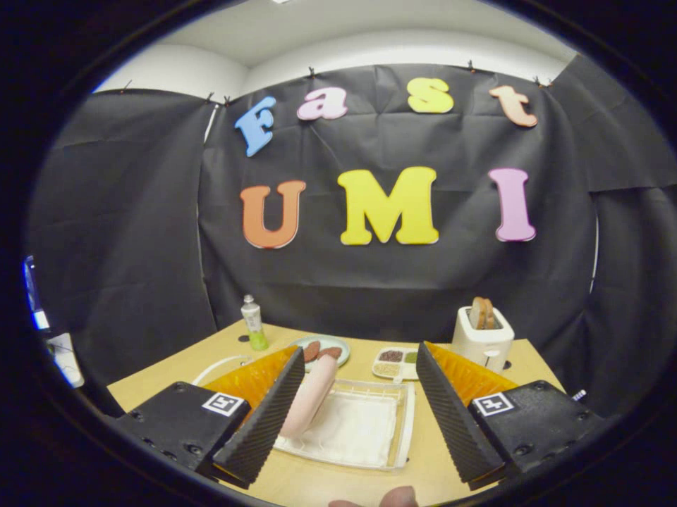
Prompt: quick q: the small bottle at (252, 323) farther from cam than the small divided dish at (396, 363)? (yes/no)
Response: yes

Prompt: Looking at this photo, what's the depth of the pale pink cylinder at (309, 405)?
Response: 25.1 centimetres

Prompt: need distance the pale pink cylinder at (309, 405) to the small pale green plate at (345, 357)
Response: 35.1 centimetres

